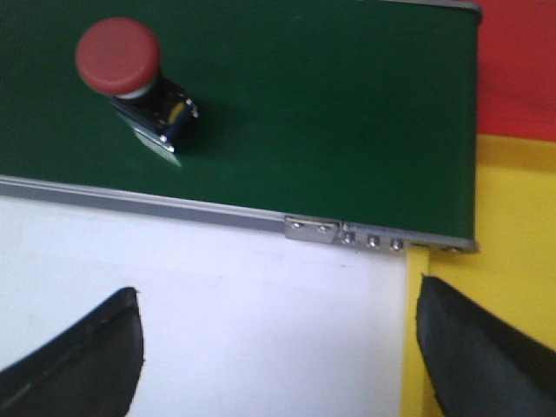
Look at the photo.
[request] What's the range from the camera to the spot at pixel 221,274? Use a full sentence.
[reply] The scene depth at the spot at pixel 221,274 is 31.4 cm.
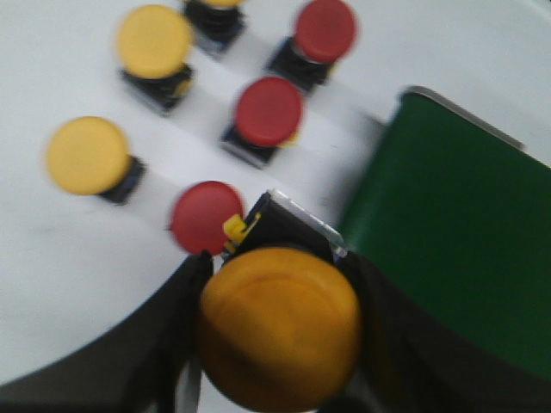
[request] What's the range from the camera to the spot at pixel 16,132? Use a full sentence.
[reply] The scene depth at the spot at pixel 16,132 is 26.4 cm.
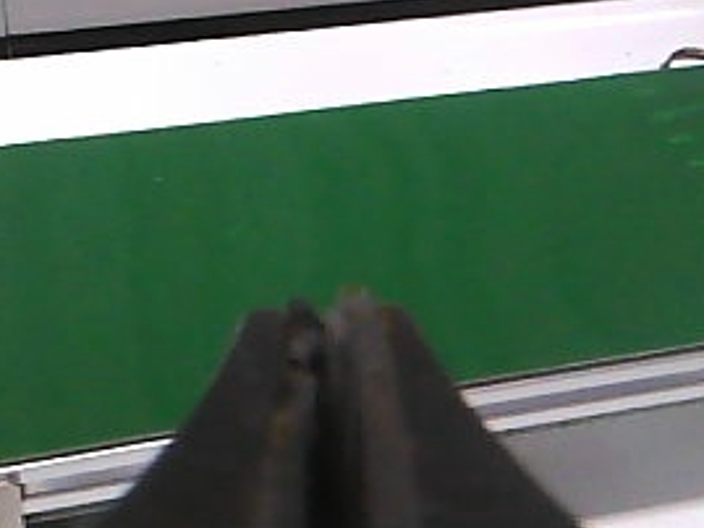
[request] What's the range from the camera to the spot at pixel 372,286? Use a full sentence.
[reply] The scene depth at the spot at pixel 372,286 is 42.2 cm.
